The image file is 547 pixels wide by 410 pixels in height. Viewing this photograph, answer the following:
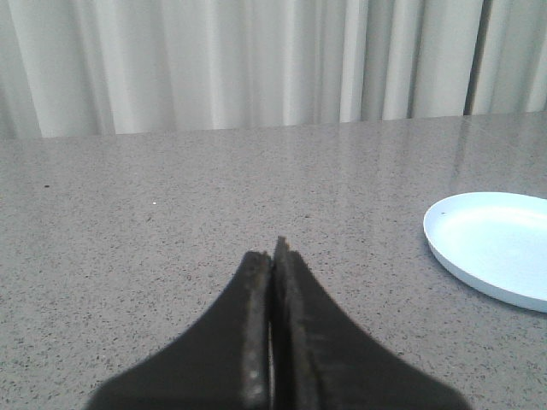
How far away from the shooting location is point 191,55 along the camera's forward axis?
0.722 metres

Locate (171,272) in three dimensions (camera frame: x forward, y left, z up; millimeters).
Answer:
(394, 96, -81)

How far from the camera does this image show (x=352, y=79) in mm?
759

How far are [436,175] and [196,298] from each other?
373 mm

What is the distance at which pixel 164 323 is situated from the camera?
336mm

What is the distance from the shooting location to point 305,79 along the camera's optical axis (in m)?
0.762

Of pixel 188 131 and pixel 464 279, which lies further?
pixel 188 131

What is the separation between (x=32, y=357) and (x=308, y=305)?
0.303 metres

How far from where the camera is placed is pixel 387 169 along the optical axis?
23.46 inches

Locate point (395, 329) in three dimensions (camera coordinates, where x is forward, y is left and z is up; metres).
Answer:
(0.325, -0.093, -0.111)

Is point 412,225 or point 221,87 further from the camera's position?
point 221,87

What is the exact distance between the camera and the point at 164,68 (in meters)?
0.735

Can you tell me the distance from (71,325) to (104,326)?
0.027 metres

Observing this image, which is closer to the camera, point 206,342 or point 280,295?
point 206,342

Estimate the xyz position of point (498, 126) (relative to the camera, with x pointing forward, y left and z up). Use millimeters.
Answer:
(749, -398, 105)

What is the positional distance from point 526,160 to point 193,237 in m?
0.491

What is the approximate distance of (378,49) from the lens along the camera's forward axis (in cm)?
76.2

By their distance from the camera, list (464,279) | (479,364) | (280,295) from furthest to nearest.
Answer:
(464,279) → (479,364) → (280,295)

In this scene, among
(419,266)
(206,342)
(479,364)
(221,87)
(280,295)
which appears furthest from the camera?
(221,87)

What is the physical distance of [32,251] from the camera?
0.429 metres

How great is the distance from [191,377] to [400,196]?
487mm

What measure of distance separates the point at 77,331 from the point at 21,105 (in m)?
0.557

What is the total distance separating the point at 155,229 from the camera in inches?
18.22
